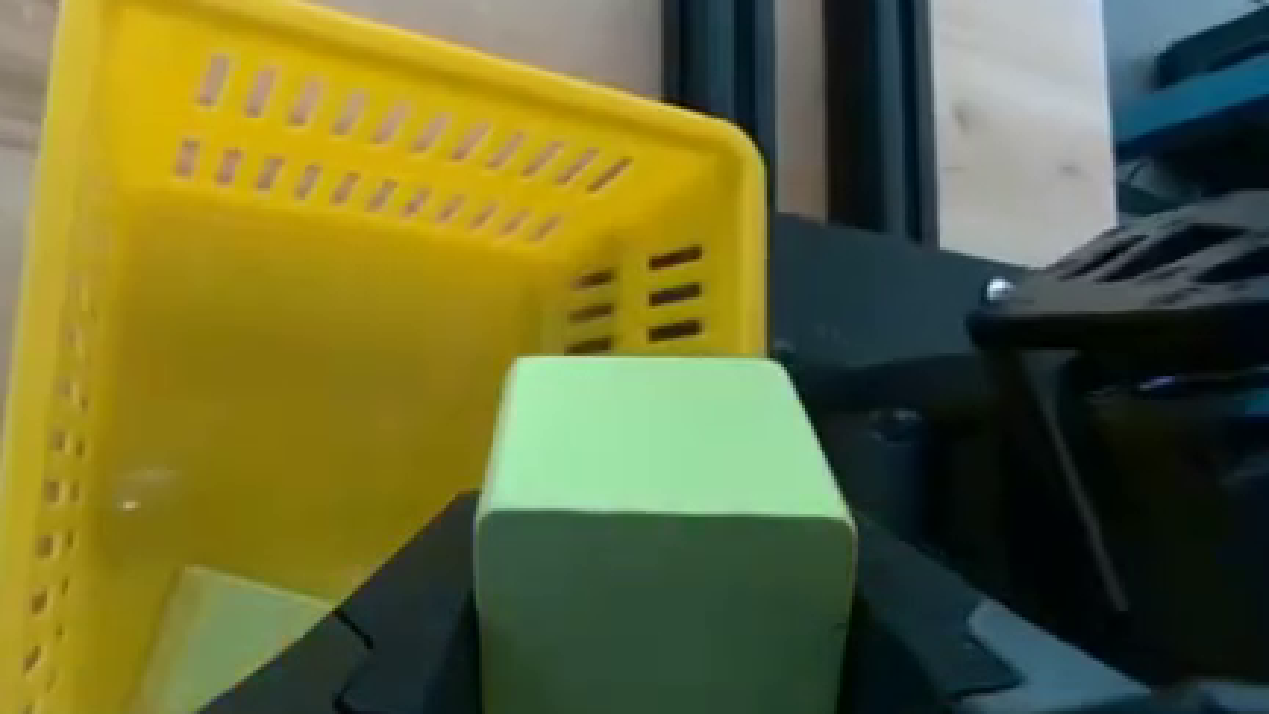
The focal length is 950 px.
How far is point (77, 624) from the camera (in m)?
0.16
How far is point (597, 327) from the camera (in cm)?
19.9
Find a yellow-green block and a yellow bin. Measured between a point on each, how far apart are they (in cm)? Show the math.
Yellow-green block: at (662, 612), depth ≈ 7.8 cm
Yellow bin: at (165, 365), depth ≈ 17.2 cm
Gap in the image plane ≈ 8.0 cm
Depth gap = 17.2 - 7.8 = 9.4 cm
Total distance = √(gap in the image plane² + depth gap²) = √(8.0² + 9.4²) = 12.3 cm
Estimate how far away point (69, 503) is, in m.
0.14
